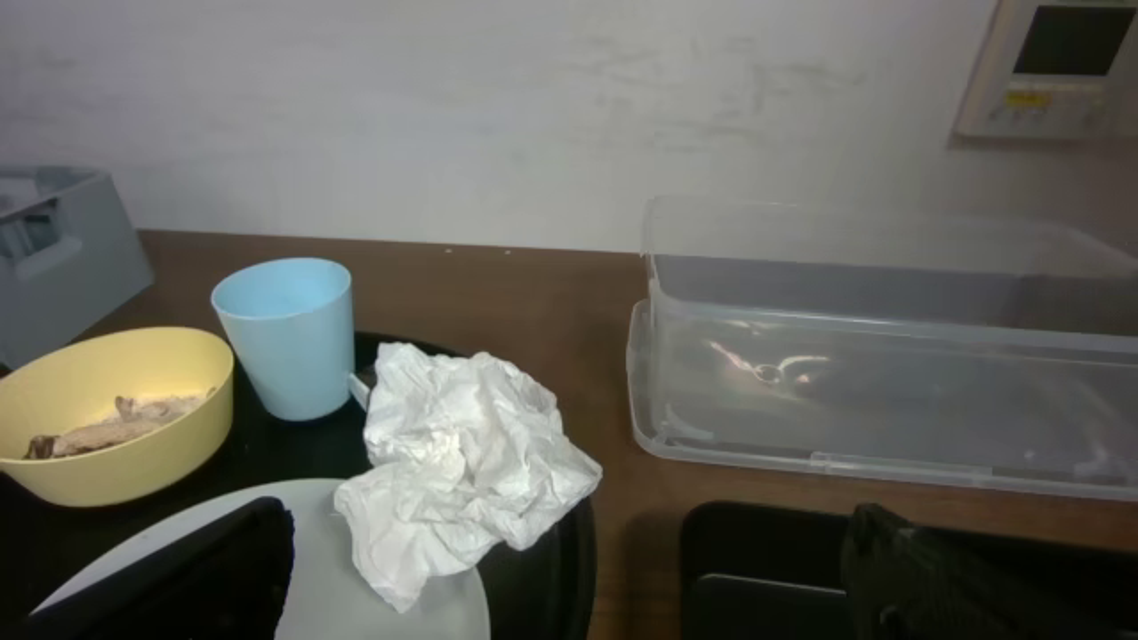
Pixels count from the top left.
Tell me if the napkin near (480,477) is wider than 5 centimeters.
Yes
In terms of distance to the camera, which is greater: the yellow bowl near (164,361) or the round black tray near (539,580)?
The yellow bowl
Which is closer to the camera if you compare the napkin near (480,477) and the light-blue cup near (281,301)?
The napkin
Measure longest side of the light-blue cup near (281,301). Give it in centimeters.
Approximately 10.1 centimeters
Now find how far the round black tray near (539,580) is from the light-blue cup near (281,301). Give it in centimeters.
Approximately 24.2 centimeters
